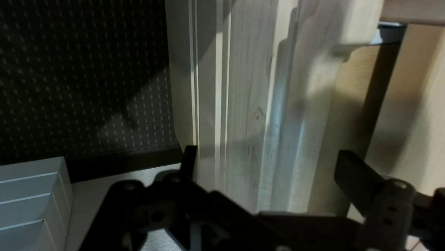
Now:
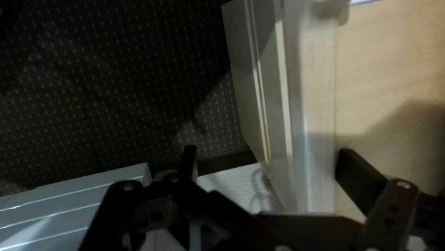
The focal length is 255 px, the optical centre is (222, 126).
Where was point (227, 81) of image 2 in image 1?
[164, 76]
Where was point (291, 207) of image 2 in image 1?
hidden
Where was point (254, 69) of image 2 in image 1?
[192, 71]
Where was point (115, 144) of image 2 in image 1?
[25, 131]
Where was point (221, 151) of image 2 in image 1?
[151, 148]
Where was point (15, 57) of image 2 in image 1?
out of view
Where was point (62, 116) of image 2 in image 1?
out of view
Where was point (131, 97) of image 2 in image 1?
[51, 79]
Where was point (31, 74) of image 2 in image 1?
out of view
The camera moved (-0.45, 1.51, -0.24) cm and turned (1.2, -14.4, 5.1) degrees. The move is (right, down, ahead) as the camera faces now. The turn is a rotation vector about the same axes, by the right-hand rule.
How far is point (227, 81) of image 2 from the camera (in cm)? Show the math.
In image 1: (164, 76)
Lens distortion: small
Corrected for the turn = (164, 76) rotated by (-1.2, 14.4, -5.1) degrees = (225, 85)
Parallax in y = 85 - 81 = 4 px, too small to triangulate
Depth ≈ 85.3 cm
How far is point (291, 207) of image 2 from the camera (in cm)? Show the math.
In image 1: hidden, so can't triangulate
Depth ≈ 45.3 cm
